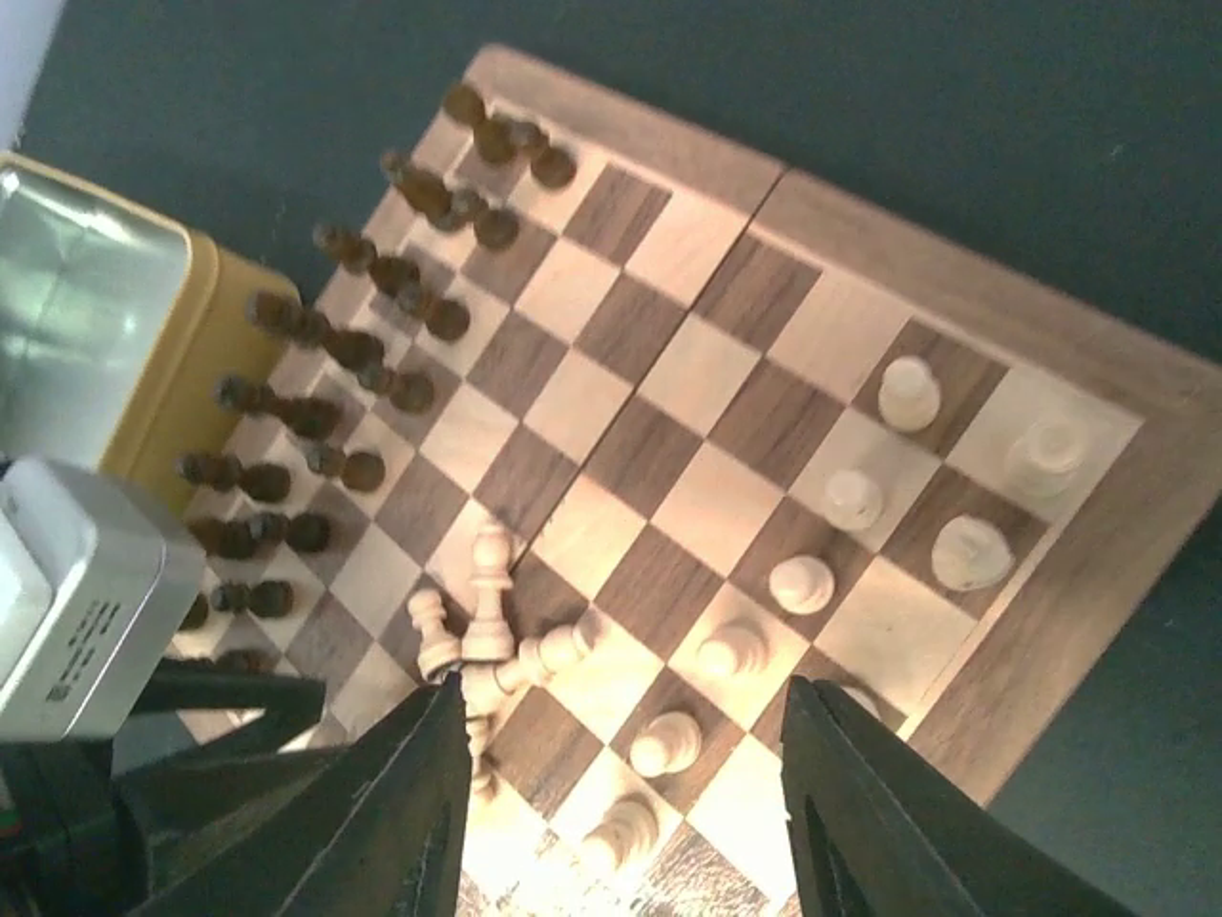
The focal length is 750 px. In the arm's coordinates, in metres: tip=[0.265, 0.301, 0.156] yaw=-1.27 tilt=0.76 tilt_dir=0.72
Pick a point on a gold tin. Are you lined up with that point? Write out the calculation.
Gold tin: at (77, 325)
Where the gripper would land if it went straight down: (783, 675)
Error right in the image ≈ -0.374 m
Error up in the image ≈ 0.174 m
Image right, in the arm's axes = (cos(yaw), sin(yaw)) = (cos(-1.27), sin(-1.27)) = (0.296, -0.955)
Image up, in the arm's axes = (-sin(yaw), cos(yaw)) = (0.955, 0.296)
Move = error right × image right + error up × image up = -0.374 × (0.296, -0.955) + 0.174 × (0.955, 0.296) = (0.055, 0.409) m
Goal = tip + move = (0.265, 0.301) + (0.055, 0.409) = (0.320, 0.710) m
Length of the move = √(0.055² + 0.409²) = 0.413 m
Lined up (within 0.02 m)? 0.413 ≥ 0.02, so no
